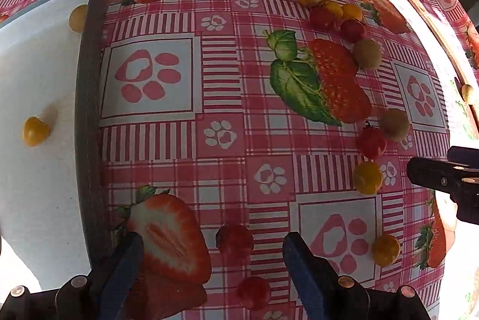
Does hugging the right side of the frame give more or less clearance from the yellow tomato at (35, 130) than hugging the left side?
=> More.
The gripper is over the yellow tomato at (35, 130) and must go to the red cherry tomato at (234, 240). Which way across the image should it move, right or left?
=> Right.
